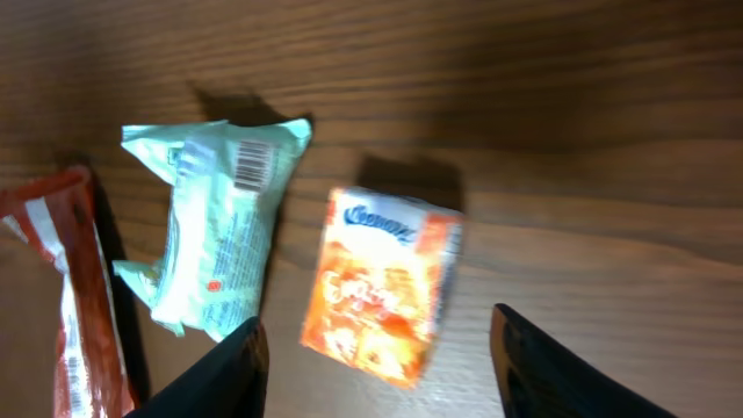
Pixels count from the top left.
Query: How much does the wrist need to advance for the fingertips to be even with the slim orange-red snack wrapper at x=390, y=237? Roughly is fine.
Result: 6 cm in the pointing direction.
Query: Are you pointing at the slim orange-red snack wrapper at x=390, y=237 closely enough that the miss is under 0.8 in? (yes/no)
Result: Yes
